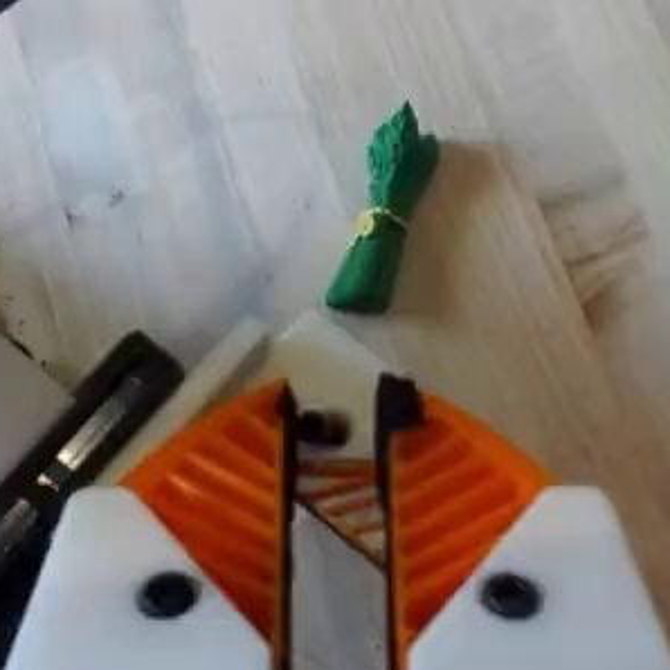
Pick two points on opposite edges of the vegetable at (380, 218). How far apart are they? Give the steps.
True size ≈ 10.5 cm
Edges: (350, 312), (415, 113)
Size in pixels = √((415 − 350)² + (312 − 113)²) = 209 px
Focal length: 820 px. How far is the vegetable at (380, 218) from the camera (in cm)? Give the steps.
Distance = focal length × true size ÷ size in pixels = 820 × 10.5 ÷ 209 = 41.2 cm
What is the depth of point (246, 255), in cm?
42.7
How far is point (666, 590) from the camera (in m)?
0.376
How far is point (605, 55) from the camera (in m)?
0.442
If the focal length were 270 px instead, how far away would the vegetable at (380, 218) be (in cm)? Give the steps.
Distance = focal length × true size ÷ size in pixels = 270 × 10.5 ÷ 209 = 13.6 cm
